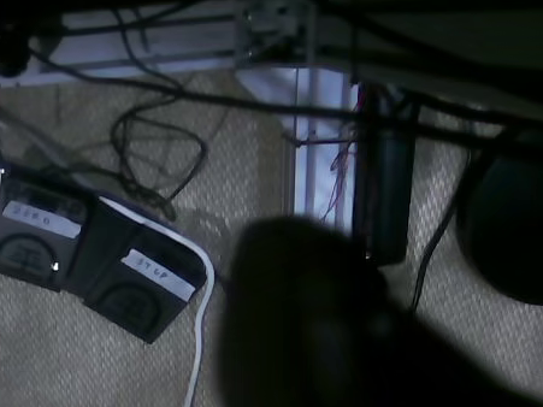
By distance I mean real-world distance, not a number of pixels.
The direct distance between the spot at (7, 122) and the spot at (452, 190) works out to 19.0 in.
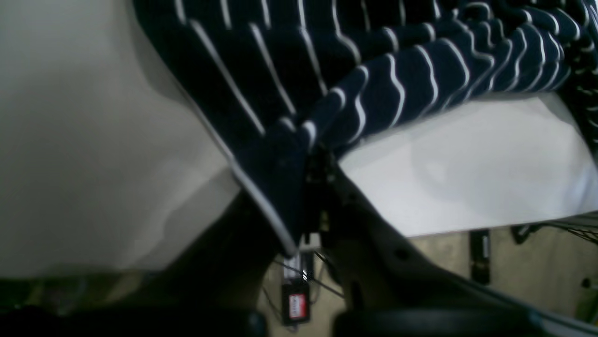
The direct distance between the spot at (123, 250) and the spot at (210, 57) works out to 4.8 in.
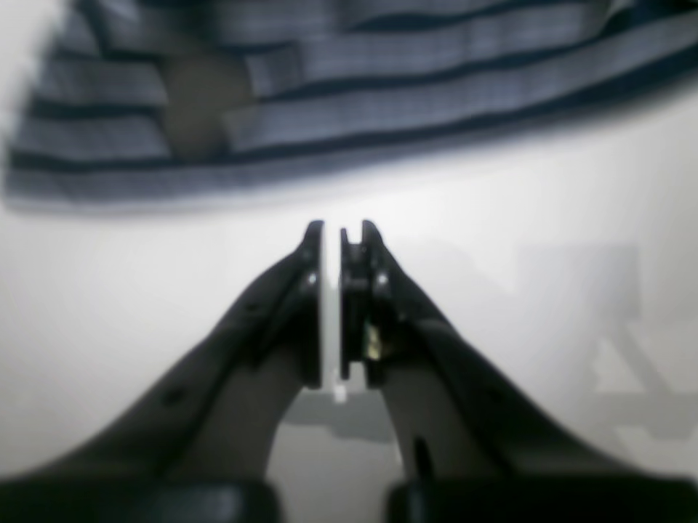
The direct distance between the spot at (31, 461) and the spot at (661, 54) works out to 11.4 in.
